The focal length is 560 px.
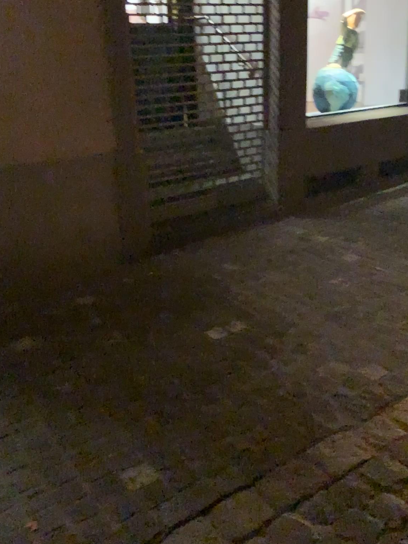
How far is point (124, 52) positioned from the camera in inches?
129

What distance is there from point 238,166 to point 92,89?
1376 millimetres

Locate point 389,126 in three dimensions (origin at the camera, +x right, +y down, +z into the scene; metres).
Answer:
(1.63, -1.28, 4.91)

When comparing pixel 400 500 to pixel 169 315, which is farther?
pixel 169 315

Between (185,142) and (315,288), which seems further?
(185,142)

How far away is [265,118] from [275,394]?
8.05 feet

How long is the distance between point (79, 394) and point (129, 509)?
2.19ft

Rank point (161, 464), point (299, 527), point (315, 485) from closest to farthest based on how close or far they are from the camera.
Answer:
1. point (299, 527)
2. point (315, 485)
3. point (161, 464)

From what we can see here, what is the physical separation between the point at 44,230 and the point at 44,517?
183cm

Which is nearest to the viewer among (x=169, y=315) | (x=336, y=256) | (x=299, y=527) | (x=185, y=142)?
(x=299, y=527)

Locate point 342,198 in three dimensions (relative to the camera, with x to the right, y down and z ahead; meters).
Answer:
(1.13, -0.60, 4.59)

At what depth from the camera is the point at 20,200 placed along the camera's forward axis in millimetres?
3164

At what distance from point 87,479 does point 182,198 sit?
240cm

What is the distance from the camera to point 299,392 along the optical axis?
92.3 inches

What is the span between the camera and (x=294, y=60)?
399 cm

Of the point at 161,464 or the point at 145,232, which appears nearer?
the point at 161,464

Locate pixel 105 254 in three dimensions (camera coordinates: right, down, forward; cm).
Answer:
(-62, -11, 357)

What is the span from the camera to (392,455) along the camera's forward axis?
6.53ft

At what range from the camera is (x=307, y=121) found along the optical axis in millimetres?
4412

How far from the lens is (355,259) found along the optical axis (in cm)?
348

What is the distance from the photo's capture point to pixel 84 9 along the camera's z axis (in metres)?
3.07

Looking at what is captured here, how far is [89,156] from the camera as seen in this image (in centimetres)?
333

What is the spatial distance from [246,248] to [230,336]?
1.11 metres
